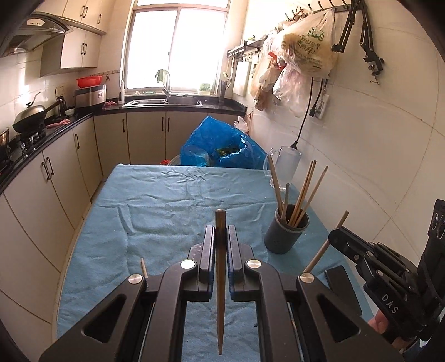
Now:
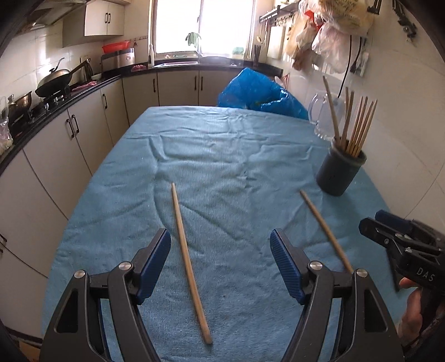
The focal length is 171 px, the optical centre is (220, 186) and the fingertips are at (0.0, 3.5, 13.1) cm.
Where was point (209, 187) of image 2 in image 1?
[170, 260]
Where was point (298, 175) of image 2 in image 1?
[247, 239]
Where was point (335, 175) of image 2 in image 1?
[279, 241]
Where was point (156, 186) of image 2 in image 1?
[128, 259]
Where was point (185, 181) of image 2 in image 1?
[151, 255]
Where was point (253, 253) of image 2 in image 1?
[206, 312]
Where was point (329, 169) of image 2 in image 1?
[273, 235]
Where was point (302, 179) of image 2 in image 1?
[250, 243]
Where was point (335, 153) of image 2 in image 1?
[278, 224]
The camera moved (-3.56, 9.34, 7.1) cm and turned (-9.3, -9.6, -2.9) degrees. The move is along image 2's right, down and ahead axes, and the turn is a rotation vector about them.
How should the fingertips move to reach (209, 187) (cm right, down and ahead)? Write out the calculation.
Match in image 1: (170, 260)
Lens distortion: too large to triangulate
Estimated depth ≈ 28.7 cm
Right of the camera = (x - centre x) * depth / focal length = (209 - 220) * 28.7 / 171 = -1.8 cm
Down from the camera = (y - centre y) * depth / focal length = (187 - 186) * 28.7 / 171 = 0.2 cm
From the fingertips = (right, down, depth) - fingertips = (-1.8, 0.2, 28.7) - (0.0, 3.5, 13.1) = (-1.8, -3.3, 15.6) cm
Would closing now pinch that exact spot? no
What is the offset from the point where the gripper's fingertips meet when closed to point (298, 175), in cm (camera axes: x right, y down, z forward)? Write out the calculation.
Match in image 1: (247, 239)
Lens distortion: too large to triangulate
Estimated depth ≈ 33.4 cm
Right of the camera ≈ 16.3 cm
Down from the camera ≈ -2.3 cm
From the fingertips = (right, down, depth) - fingertips = (16.3, -2.3, 33.4) - (0.0, 3.5, 13.1) = (16.3, -5.8, 20.3) cm
Would closing now pinch that exact spot? no
